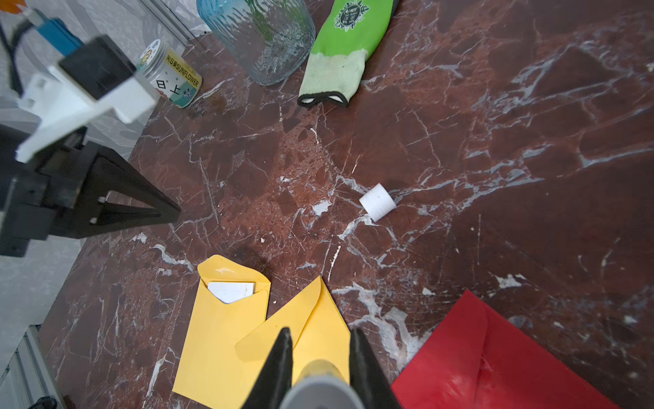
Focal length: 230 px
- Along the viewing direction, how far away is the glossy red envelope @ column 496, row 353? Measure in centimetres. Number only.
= 14.1
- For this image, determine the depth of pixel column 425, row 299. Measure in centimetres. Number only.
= 17.0
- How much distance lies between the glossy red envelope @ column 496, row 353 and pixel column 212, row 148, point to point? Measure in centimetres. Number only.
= 40.8
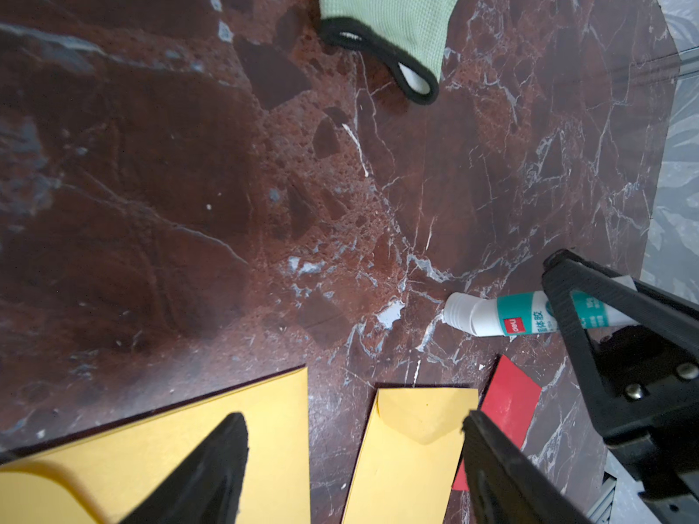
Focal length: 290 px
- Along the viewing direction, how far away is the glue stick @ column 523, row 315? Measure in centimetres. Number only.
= 17.1
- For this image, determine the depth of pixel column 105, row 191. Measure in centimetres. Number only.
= 10.0
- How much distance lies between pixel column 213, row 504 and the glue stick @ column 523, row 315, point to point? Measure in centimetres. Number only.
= 16.9
